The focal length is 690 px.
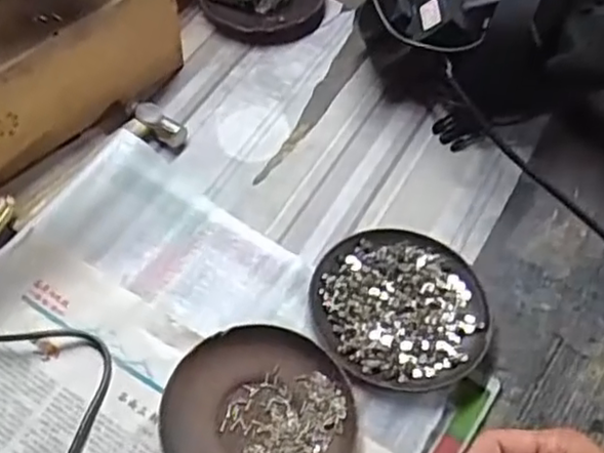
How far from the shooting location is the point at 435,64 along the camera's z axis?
55.1 cm

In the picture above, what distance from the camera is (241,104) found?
582 mm

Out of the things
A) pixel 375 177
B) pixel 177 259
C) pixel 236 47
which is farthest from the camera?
pixel 236 47

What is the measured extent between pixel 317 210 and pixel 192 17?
0.243 metres

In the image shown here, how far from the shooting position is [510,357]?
471mm

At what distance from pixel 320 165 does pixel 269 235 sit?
0.255 feet

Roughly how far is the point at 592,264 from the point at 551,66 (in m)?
0.148

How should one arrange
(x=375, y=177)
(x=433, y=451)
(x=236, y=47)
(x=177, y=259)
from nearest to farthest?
(x=433, y=451) < (x=177, y=259) < (x=375, y=177) < (x=236, y=47)

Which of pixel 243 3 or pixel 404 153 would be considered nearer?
pixel 404 153

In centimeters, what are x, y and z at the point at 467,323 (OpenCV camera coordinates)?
(10.7, 6.3, 47.0)

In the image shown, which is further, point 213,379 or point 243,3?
point 243,3

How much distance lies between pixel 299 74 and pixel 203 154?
12.1cm

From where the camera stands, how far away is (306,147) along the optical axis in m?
0.562

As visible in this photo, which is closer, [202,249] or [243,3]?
[202,249]

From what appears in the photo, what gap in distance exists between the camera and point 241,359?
45.0cm

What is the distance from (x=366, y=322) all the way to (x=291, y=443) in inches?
3.64

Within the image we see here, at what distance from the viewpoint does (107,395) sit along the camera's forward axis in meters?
0.442

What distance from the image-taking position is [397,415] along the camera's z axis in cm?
44.5

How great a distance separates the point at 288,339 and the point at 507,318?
149 mm

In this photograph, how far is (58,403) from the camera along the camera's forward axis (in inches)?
17.20

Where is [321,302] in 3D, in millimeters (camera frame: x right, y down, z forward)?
(12, 51, 474)

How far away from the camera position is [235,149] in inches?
22.03

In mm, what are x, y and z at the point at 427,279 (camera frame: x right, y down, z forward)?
(84, 36, 485)
